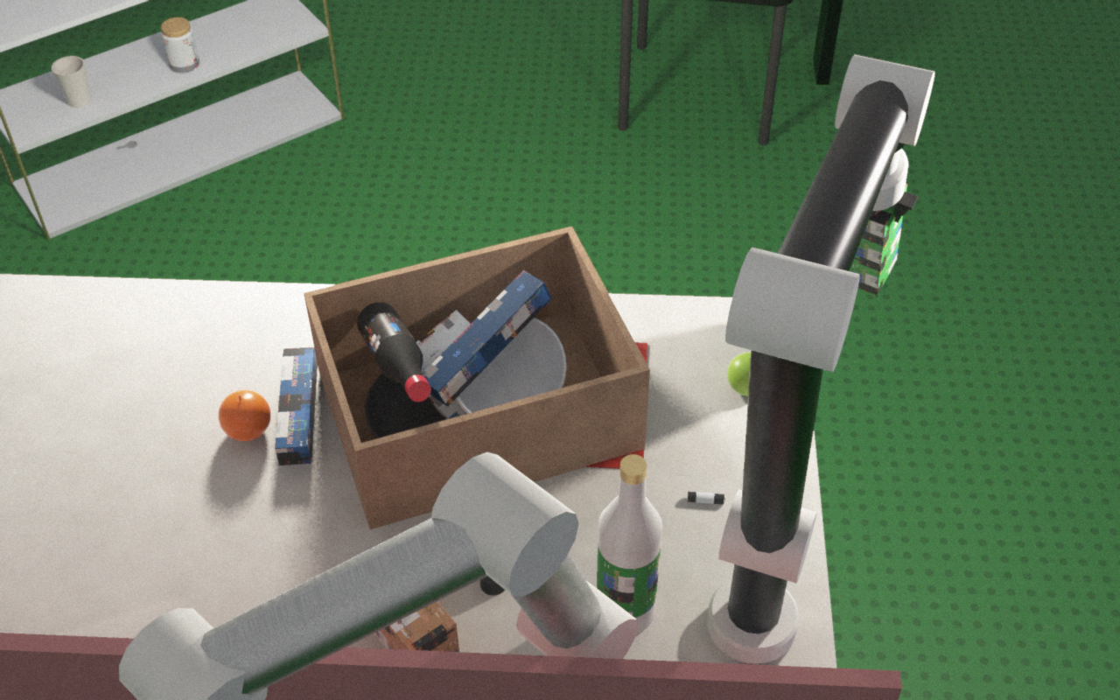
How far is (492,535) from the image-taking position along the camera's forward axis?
1.211 m

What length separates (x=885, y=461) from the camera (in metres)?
2.951

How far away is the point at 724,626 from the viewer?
170.9 centimetres

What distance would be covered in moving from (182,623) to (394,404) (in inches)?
29.50

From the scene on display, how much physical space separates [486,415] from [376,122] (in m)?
2.146

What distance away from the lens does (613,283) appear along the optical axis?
332.4cm

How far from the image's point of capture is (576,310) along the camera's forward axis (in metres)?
2.073

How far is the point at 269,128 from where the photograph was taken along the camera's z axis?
3716mm

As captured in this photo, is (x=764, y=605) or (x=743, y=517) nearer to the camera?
(x=743, y=517)

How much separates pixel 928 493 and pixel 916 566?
7.58 inches

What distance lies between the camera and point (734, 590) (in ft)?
5.474

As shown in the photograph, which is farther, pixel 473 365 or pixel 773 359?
pixel 473 365

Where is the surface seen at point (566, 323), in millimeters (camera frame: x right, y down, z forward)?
(10, -41, 2109)

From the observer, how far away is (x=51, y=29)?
3.102m

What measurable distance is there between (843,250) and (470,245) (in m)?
2.251

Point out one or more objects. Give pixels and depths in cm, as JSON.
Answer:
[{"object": "bottle", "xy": [630, 545], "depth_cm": 160.1}]

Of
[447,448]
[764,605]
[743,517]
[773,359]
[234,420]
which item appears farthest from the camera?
[234,420]

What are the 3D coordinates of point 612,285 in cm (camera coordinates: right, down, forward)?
(12.8, -15.5, 332.0)
